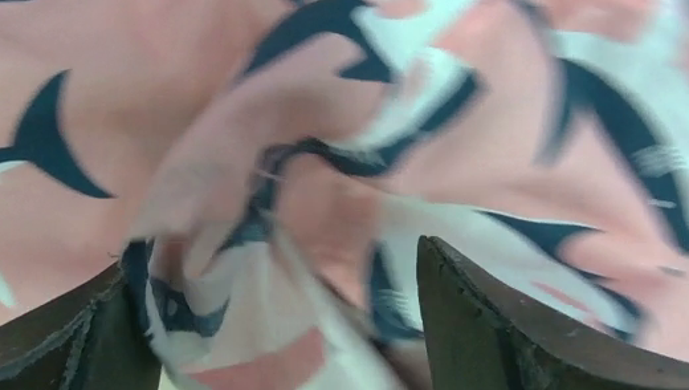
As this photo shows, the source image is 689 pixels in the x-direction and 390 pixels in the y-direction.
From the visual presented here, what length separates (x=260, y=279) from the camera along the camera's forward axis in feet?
0.585

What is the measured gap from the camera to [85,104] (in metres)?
0.167

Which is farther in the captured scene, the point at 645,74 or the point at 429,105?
the point at 645,74

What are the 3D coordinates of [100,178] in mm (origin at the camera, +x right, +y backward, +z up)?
(-77, -172, 5)

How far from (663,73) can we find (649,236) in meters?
0.065

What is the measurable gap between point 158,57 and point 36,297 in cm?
8.2

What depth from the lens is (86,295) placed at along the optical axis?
0.098 meters

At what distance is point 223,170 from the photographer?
0.428 ft

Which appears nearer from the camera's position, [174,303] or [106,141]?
[174,303]

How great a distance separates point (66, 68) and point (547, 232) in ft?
0.522

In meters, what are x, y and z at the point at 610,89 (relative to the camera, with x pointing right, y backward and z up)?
(0.105, -0.234, 0.042)

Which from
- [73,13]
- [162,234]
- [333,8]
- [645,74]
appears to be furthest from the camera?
[645,74]

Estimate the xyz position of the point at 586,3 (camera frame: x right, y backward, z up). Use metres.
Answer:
(0.090, -0.221, 0.072)

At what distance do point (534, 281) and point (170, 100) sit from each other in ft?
0.418

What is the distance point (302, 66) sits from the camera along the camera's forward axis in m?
0.136

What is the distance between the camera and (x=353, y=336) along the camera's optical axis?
19.6cm

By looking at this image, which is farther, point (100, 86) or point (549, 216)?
point (549, 216)

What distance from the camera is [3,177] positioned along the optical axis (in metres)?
0.165

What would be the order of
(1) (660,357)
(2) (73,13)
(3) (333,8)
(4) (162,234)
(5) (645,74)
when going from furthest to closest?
(5) (645,74) > (2) (73,13) > (3) (333,8) > (4) (162,234) > (1) (660,357)

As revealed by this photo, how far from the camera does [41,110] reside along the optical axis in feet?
0.542

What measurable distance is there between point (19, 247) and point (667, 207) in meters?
0.249

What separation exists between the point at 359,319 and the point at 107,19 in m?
0.127

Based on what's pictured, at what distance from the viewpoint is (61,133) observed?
0.167m
